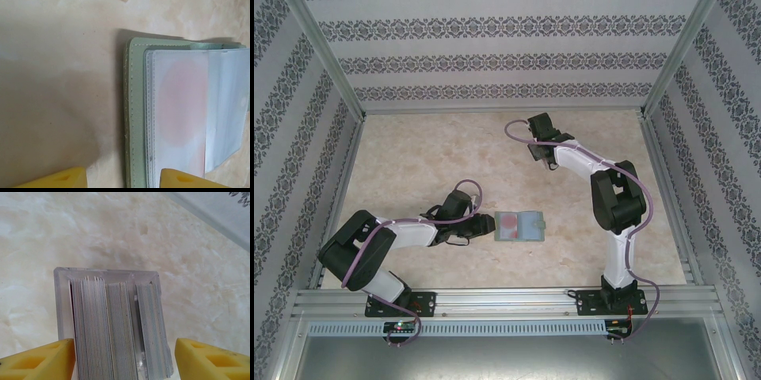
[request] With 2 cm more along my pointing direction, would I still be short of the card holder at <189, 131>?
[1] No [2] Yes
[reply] [2]
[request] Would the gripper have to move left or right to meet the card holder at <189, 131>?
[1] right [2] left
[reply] [1]
